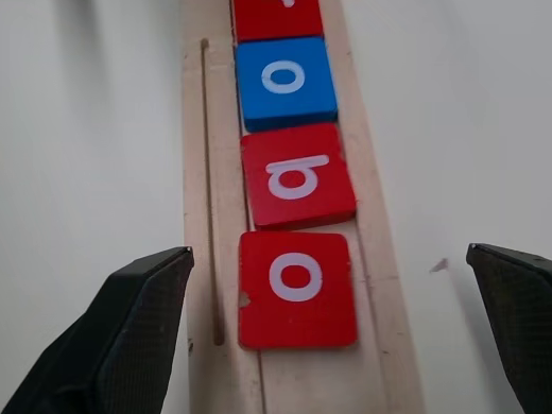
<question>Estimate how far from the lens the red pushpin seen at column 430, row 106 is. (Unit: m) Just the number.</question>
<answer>not in frame</answer>
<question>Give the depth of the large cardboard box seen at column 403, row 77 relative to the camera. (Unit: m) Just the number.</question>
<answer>large cardboard box not visible</answer>
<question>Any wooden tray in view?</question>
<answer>yes</answer>
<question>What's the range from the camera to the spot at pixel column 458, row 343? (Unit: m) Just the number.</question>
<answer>0.122</answer>
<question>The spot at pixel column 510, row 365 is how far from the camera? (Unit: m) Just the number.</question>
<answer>0.084</answer>
